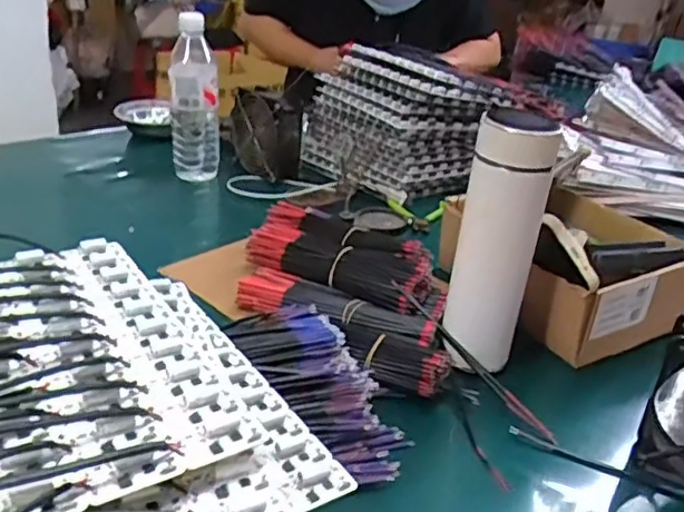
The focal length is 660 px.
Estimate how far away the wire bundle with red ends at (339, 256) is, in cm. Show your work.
Edge pixels: (251, 231), (433, 286)
Physical size ≈ 20.0 cm
Apparent size = √((433 - 251)² + (286 - 231)²) = 190 px
Distance = focal length × physical size / apparent size = 660 × 20.0 / 190 = 69.5 cm
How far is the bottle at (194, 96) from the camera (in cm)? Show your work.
Edge pixels: (191, 11), (196, 182)
Physical size ≈ 23.6 cm
Apparent size = √((196 - 191)² + (182 - 11)²) = 171 px
Distance = focal length × physical size / apparent size = 660 × 23.6 / 171 = 91.1 cm
